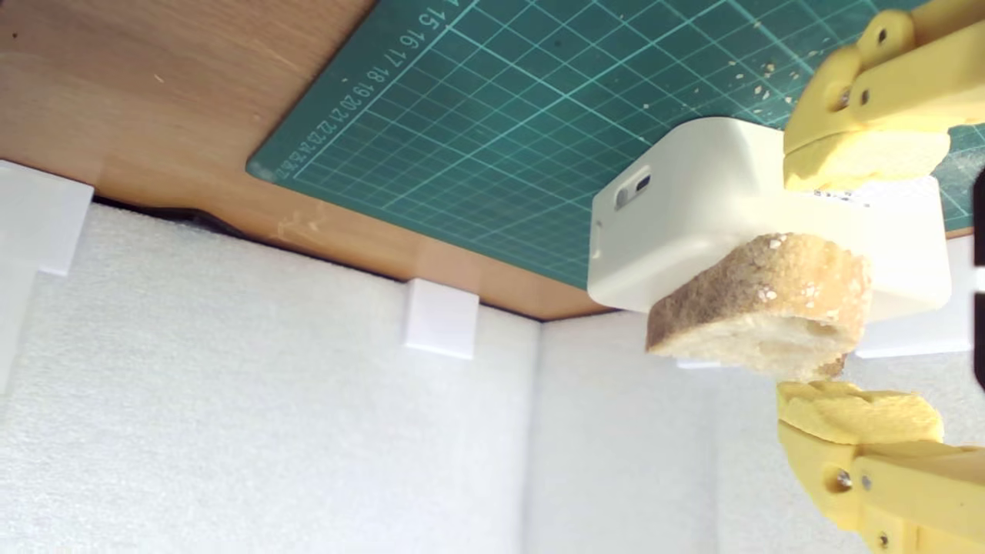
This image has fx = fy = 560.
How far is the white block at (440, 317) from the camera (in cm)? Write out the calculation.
Actual span ≈ 6.3 cm
Edges: (433, 351), (447, 286)
Span in pixels = sqrt((447 - 433)^2 + (351 - 286)^2) = 66 px
Depth = focal length * actual span / span in pixels = 560 * 6.3 / 66 = 53.5 cm
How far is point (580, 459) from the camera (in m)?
0.52
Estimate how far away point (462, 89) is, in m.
0.24
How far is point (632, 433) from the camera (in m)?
0.48
